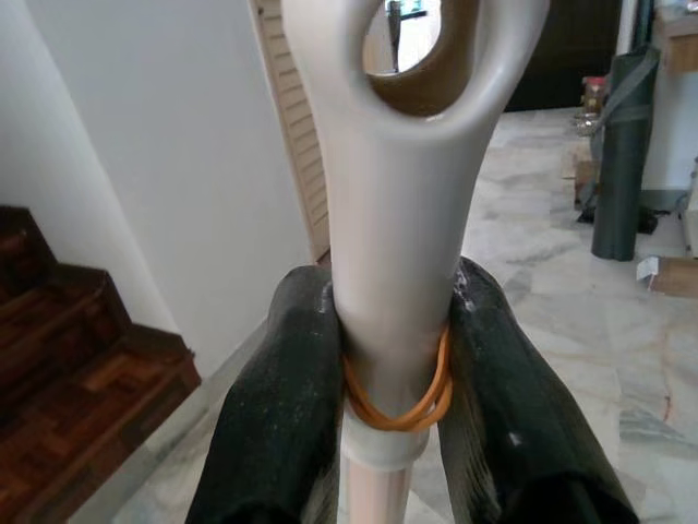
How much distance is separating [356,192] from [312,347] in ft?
0.078

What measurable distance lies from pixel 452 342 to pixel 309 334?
0.079ft

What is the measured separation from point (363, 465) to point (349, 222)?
0.065m

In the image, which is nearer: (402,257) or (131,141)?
(402,257)

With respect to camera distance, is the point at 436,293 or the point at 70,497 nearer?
the point at 436,293

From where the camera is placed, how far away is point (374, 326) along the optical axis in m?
0.073

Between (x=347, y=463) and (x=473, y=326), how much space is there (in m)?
0.055

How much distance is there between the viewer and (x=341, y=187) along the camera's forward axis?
64 millimetres

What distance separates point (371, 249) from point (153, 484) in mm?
1164

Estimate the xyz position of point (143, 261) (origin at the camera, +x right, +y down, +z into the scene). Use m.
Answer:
(-0.464, 0.006, 0.979)

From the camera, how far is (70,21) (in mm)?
837

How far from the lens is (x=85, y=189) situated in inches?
36.62

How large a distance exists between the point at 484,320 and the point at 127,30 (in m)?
1.087

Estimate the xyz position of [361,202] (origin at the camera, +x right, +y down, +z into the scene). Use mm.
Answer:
(1, -8, 62)

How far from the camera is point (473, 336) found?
0.226 ft

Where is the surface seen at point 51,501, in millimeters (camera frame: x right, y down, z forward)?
(-571, 458, 837)

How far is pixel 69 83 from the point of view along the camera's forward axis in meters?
0.840

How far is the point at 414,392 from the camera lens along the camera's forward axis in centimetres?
8.1

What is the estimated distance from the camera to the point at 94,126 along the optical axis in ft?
2.872

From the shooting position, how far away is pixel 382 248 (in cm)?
6.5

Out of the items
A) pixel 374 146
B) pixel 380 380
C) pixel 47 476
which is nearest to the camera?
pixel 374 146

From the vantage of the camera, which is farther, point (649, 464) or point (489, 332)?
point (649, 464)

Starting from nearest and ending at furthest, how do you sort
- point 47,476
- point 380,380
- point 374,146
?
point 374,146, point 380,380, point 47,476
